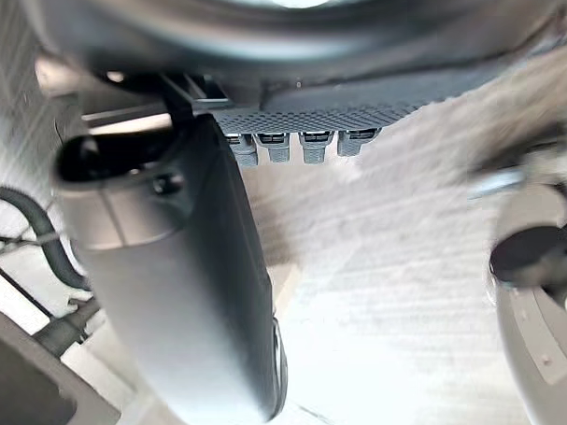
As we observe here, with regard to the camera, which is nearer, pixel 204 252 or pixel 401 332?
pixel 204 252

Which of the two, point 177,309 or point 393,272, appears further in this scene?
point 393,272

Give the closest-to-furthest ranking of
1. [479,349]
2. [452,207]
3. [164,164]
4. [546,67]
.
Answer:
[164,164] → [546,67] → [452,207] → [479,349]

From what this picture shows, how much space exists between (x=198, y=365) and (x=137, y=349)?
0.57 inches

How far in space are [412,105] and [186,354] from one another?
83mm

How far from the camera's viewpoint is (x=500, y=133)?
1.820 feet

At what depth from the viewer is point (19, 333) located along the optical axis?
0.52 meters

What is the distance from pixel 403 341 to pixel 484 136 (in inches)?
30.42

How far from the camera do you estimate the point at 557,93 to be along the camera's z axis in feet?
1.58

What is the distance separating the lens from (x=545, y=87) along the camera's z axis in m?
0.49

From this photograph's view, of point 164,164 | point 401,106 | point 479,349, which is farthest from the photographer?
point 479,349

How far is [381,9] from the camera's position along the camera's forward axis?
4.7 cm

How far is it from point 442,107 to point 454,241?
351 mm

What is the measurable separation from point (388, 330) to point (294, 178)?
2.184 ft

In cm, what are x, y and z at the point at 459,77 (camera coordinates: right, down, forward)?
(3.8, -2.9, 5.9)

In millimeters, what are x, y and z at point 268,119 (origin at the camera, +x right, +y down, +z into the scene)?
(-4, -29, 86)

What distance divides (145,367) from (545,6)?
116 millimetres

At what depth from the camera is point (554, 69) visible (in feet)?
1.53

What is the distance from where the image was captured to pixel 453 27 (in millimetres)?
48

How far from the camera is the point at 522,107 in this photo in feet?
1.70

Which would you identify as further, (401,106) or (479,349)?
(479,349)

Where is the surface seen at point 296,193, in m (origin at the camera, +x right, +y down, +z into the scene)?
(0.042, -0.057, 0.855)

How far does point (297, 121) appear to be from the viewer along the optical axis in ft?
0.28
